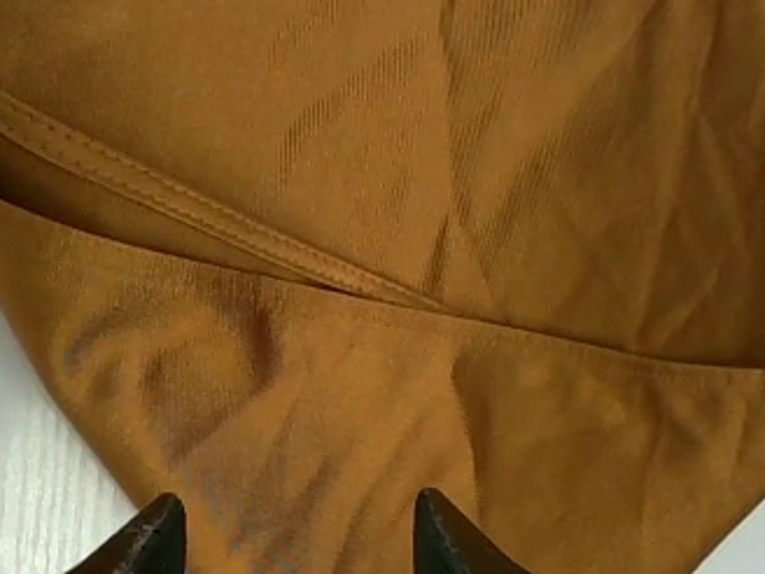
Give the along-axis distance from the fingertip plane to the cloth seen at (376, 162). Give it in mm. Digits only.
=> 125
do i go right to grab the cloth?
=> yes
